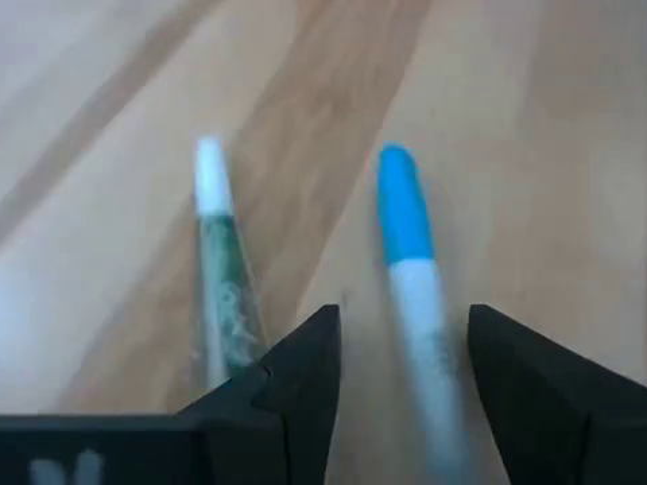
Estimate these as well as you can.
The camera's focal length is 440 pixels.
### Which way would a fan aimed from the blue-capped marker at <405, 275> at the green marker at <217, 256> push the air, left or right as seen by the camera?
left

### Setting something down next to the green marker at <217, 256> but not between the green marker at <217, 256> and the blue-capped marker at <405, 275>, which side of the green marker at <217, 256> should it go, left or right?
left

